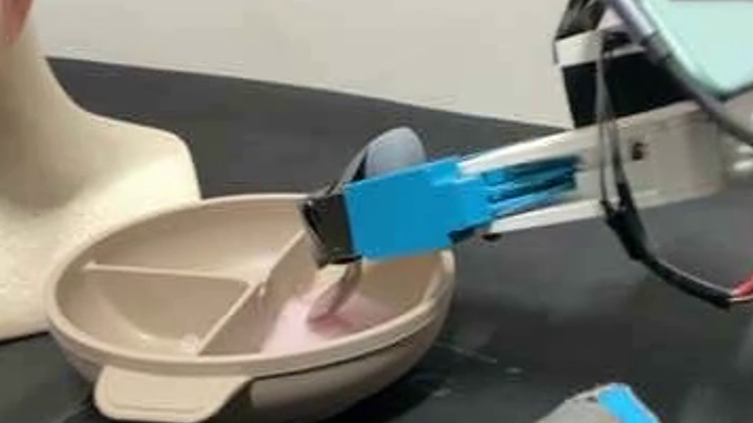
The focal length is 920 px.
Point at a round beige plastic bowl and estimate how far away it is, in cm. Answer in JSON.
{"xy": [166, 309], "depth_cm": 42.5}
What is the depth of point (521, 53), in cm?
70.2
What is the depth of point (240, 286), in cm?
41.5
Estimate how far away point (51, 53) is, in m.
0.892
